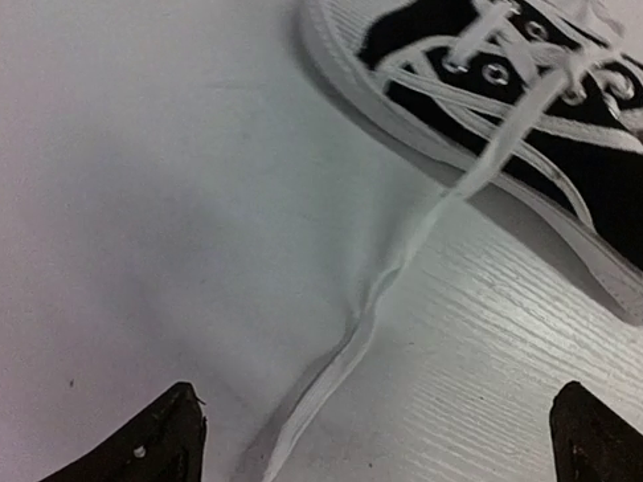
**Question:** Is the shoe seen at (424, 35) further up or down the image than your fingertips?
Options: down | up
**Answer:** up

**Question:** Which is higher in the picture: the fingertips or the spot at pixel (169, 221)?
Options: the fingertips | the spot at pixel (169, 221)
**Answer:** the spot at pixel (169, 221)

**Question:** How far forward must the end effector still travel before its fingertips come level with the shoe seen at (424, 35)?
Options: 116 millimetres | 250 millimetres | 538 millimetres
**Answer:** 116 millimetres

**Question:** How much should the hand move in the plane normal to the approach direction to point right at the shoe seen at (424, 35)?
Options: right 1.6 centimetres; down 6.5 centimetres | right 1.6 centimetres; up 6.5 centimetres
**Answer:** right 1.6 centimetres; up 6.5 centimetres

